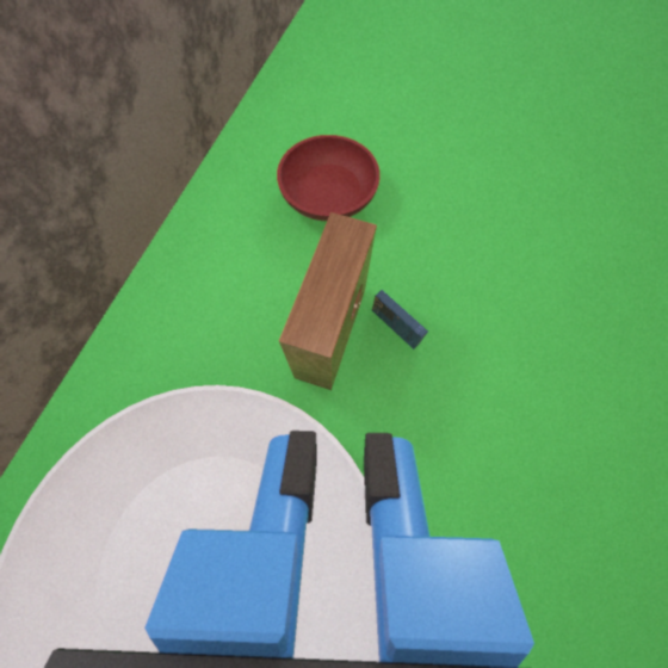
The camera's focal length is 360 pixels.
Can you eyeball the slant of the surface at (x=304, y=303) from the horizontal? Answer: approximately 0°
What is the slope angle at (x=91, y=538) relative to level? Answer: approximately 27°
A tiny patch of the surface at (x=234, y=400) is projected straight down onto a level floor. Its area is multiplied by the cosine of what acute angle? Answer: approximately 40°
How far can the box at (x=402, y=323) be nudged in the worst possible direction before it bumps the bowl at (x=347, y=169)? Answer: approximately 9.0 centimetres
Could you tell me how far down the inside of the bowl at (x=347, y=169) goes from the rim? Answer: approximately 2.2 centimetres
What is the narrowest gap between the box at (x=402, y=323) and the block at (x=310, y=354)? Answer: approximately 1.2 centimetres
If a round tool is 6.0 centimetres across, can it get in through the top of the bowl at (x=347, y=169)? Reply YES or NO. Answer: YES
